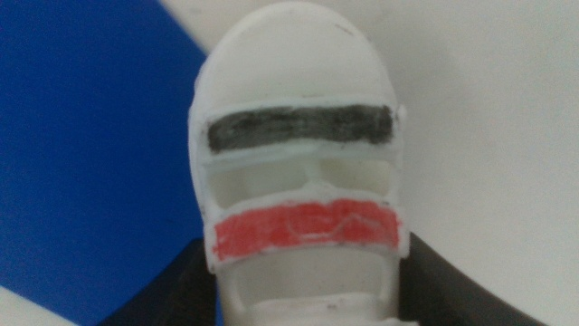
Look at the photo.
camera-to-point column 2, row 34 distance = 11.9 centimetres
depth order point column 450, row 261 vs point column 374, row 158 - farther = Point column 450, row 261
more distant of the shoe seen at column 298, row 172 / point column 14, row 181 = Point column 14, row 181
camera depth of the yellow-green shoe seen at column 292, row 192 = Not visible
